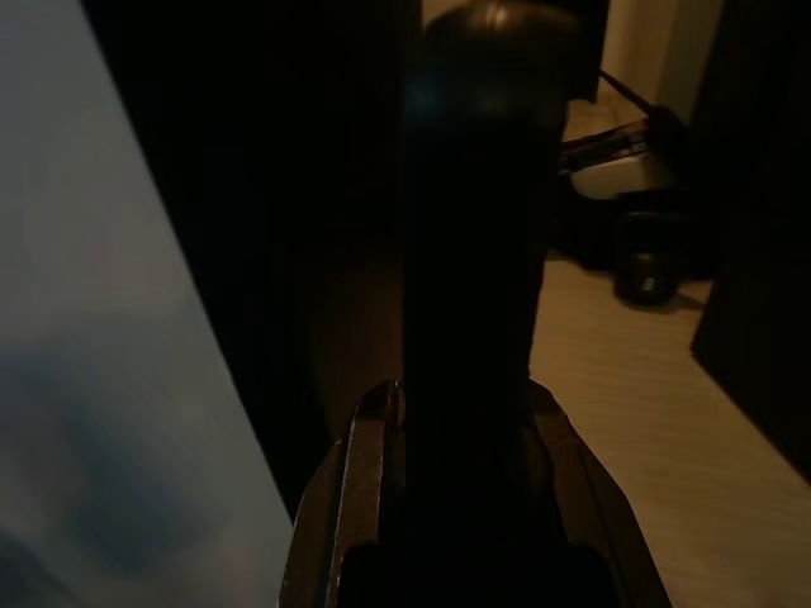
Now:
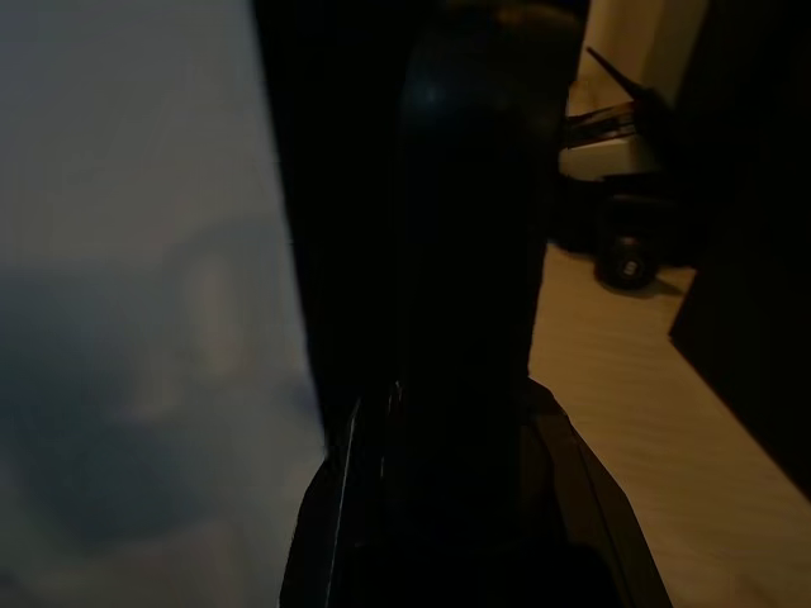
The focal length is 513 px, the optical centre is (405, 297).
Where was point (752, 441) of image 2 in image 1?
[777, 458]
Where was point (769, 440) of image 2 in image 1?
[795, 456]
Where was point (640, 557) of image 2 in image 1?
on the gripper
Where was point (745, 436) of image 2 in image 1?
[770, 453]
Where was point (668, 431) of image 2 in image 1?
[687, 448]
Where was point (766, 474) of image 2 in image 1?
[792, 492]
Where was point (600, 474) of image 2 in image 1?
on the gripper
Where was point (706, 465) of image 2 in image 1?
[727, 483]
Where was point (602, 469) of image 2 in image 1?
on the gripper
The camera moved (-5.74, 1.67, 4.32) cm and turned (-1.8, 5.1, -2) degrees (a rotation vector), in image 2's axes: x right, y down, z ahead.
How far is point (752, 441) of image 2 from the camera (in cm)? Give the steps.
In image 1: (777, 458)
Lens distortion: small
Without the rotation = (777, 458) rotated by (1.8, -5.1, 2) degrees = (703, 443)
Disparity in x = 703 - 752 = -49 px
Pixels from centre = 703 - 405 = 298 px
Depth = (focal length * move right - pixels from centre * move ahead) / disparity = (513 * (-5.74) - 298 * 4.32) / (-49) = (-2944.62 - 1287.36) / (-49) = -4231.98 / (-49) = 86.4 cm
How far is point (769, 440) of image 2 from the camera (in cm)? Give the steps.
In image 1: (795, 456)
Lens distortion: small
Without the rotation = (795, 456) rotated by (1.8, -5.1, 2) degrees = (719, 441)
Disparity in x = 719 - 769 = -50 px
Pixels from centre = 719 - 405 = 314 px
Depth = (focal length * move right - pixels from centre * move ahead) / disparity = (513 * (-5.74) - 314 * 4.32) / (-50) = (-2944.62 - 1356.48) / (-50) = -4301.1 / (-50) = 86.0 cm
